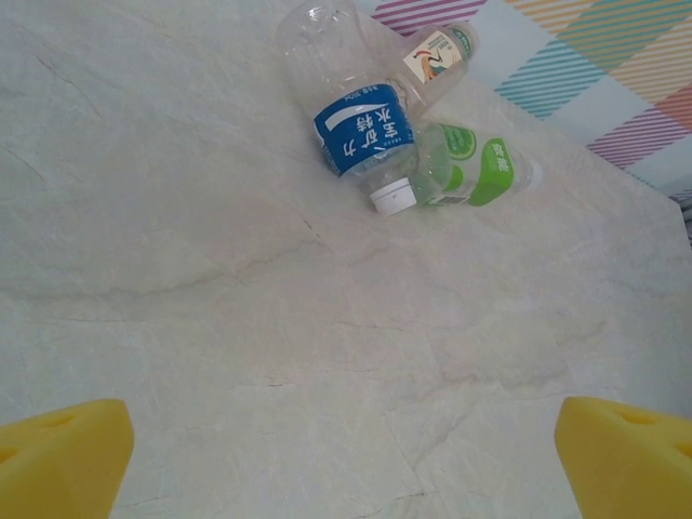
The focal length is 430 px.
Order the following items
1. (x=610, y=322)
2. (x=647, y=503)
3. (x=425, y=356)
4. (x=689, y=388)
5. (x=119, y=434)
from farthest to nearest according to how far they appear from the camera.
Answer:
(x=689, y=388) → (x=610, y=322) → (x=425, y=356) → (x=119, y=434) → (x=647, y=503)

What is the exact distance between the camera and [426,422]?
0.991 feet

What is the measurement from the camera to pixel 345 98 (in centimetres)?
29.5

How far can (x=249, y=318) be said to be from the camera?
0.265 meters

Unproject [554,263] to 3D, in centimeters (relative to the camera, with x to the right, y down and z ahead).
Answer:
(22.2, 0.2, 43.8)

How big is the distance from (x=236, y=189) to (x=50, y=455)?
0.238 metres

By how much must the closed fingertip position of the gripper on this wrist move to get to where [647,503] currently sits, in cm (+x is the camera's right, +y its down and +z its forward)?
(4.9, 0.4, -2.5)

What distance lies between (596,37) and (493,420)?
1.301 feet

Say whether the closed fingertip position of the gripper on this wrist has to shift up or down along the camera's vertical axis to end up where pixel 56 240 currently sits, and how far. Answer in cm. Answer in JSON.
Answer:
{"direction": "up", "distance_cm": 4.6}

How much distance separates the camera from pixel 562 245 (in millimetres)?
456

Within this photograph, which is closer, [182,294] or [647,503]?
[647,503]

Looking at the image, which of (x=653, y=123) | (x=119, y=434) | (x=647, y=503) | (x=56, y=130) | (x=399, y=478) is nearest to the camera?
(x=647, y=503)

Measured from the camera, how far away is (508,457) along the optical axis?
0.327 meters

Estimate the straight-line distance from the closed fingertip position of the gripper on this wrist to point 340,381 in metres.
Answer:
0.193

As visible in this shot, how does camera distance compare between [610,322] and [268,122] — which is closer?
[268,122]

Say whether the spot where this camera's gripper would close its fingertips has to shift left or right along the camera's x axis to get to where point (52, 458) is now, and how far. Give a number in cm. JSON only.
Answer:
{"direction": "left", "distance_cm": 4.8}

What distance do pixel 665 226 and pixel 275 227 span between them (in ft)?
1.935

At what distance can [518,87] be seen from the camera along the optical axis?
1.632 ft

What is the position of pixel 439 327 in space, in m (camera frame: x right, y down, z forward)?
(0.079, 0.052, 0.336)

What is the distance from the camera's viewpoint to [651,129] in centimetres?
54.0

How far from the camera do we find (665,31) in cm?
42.3

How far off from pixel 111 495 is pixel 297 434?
18.0 cm

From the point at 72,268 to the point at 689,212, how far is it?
820mm

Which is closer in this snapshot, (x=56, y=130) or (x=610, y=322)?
(x=56, y=130)

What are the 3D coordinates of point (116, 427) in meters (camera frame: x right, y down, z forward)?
(-0.046, 0.035, 0.087)

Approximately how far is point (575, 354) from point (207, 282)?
1.152ft

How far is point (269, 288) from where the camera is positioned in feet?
0.914
